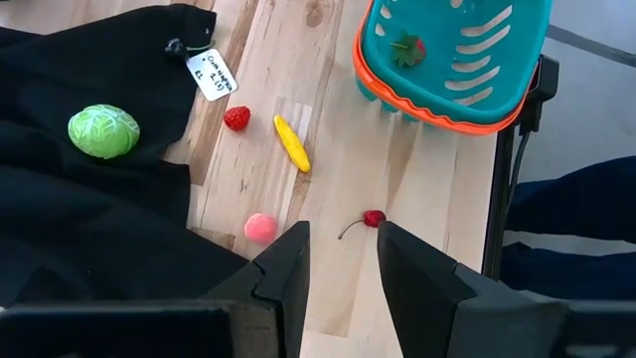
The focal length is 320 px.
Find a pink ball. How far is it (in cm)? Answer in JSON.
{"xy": [261, 225], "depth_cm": 31.1}
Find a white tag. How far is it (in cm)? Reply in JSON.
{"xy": [209, 69], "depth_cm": 33.7}
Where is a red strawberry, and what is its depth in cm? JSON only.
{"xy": [237, 114], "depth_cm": 32.3}
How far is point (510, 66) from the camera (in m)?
0.32
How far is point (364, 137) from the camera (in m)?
0.36
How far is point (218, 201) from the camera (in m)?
0.32
